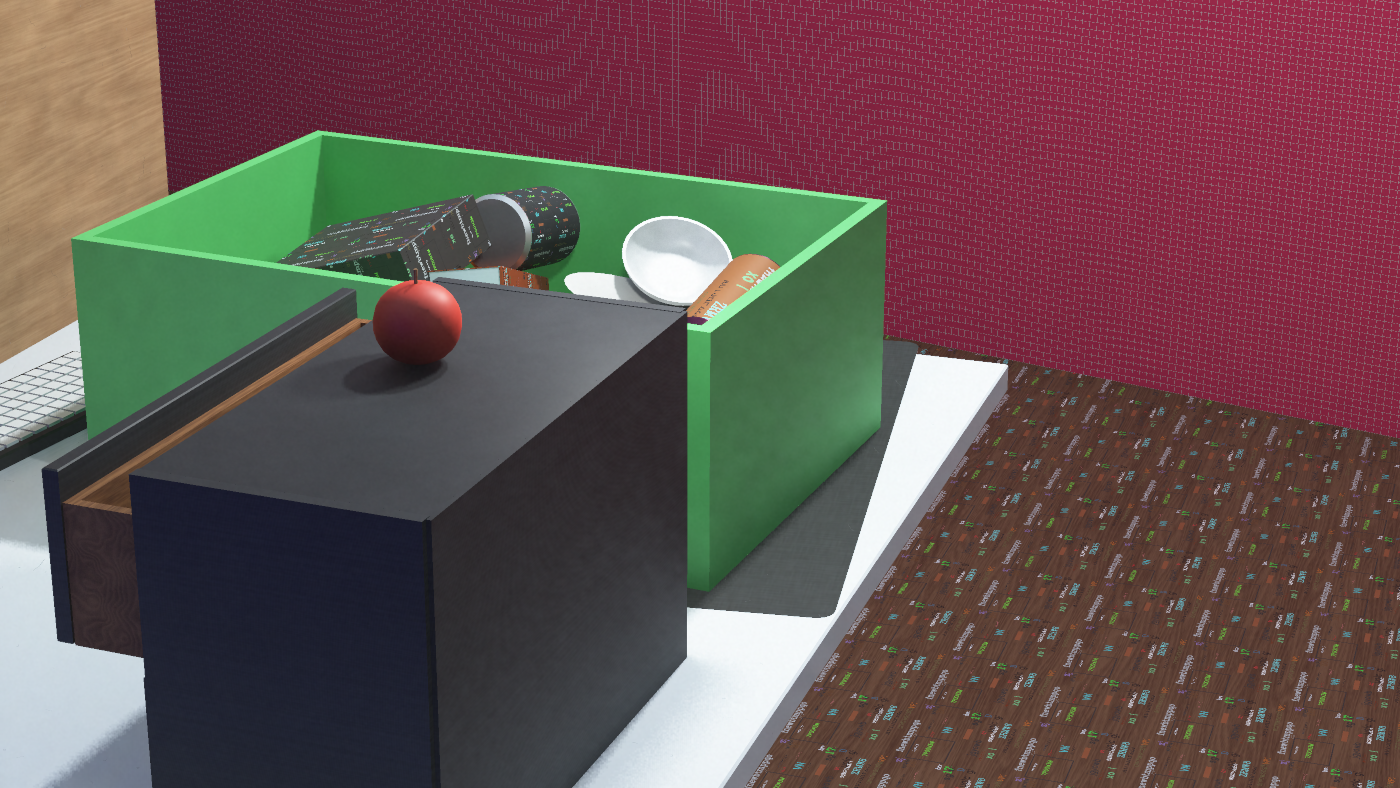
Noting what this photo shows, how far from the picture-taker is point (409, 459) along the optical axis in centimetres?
159.9

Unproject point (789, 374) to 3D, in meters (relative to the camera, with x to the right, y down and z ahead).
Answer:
(0.075, -0.016, 2.173)

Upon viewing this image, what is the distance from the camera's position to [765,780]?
346.8 centimetres

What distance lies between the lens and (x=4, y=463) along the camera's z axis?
2.311 metres

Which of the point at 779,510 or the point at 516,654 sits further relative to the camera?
the point at 779,510

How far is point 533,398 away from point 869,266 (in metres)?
0.685

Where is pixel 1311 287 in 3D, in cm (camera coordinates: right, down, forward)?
(110.1, -19.2, 465.5)

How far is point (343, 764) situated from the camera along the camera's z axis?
1587 millimetres

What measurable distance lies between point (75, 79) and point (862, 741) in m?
1.499

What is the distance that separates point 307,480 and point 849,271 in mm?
814

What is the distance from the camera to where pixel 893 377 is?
2544mm

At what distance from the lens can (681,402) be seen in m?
1.881

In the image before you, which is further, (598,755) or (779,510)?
(779,510)

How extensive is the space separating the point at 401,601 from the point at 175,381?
762 mm

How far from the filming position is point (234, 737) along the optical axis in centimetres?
161.1

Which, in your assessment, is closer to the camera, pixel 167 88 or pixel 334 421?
pixel 334 421

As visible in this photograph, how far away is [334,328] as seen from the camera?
6.328 ft

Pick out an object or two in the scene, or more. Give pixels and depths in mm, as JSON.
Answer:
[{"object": "bowl", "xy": [674, 258], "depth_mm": 2355}]
